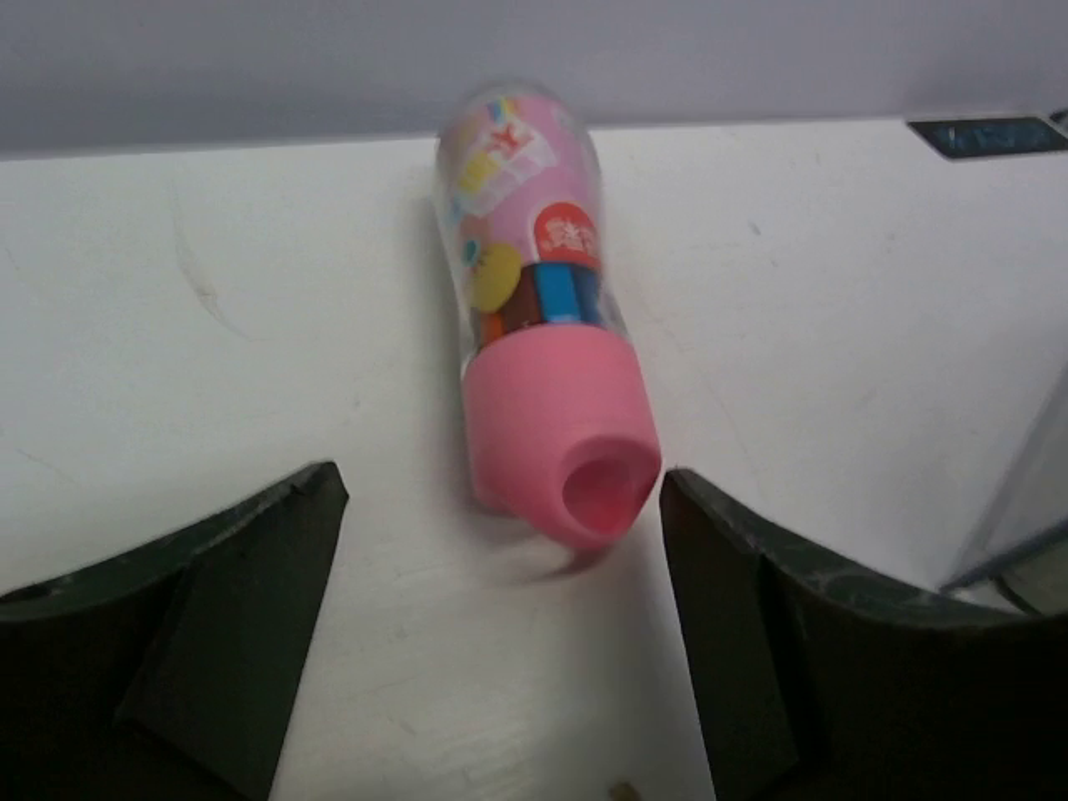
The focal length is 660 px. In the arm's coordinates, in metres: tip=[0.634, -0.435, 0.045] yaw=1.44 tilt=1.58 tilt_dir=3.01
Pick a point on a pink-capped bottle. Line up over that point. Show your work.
Pink-capped bottle: at (561, 433)
Where the gripper would land: (497, 480)
Gap right in the picture ≈ 0.007 m
Gap up in the picture ≈ -0.006 m (measured in the arm's xy plane; from this camera angle, the point appears above the landing spot)
Picture right, in the arm's axes = (cos(yaw), sin(yaw)) = (cos(1.44), sin(1.44)) = (0.130, 0.991)
Picture up, in the arm's axes = (-sin(yaw), cos(yaw)) = (-0.991, 0.130)
Move = gap right × picture right + gap up × picture up = 0.007 × (0.130, 0.991) + (-0.006) × (-0.991, 0.130) = (0.007, 0.006) m
New position = tip + move = (0.634, -0.435) + (0.007, 0.006) = (0.641, -0.429) m
Length of the move = √(0.007² + 0.006²) = 0.009 m
Lined up to begin with (within 0.02 m)? 0.009 < 0.02, so yes
